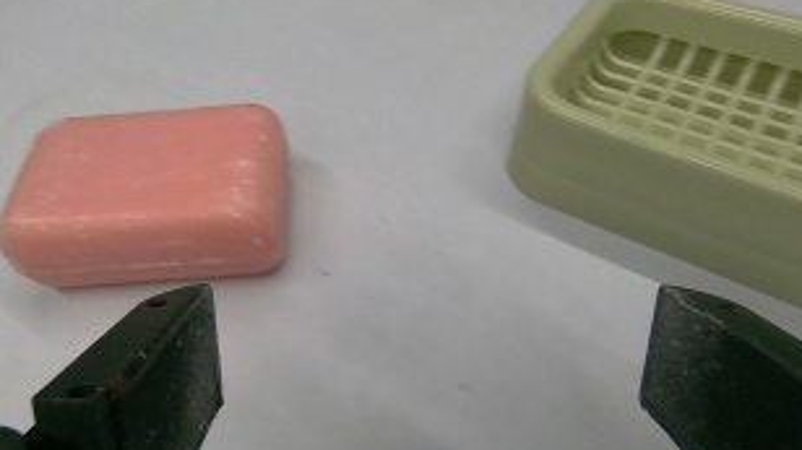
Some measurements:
**Estimate how far from the lens the pink soap bar at x=149, y=193 is. Answer in millimetres.**
154 millimeters

**How long does the pink soap bar at x=149, y=193 measure from end to end (millimetres)?**
76 millimeters

**Estimate depth: the soap dish at x=727, y=123. Answer in millimetres.**
177 millimeters

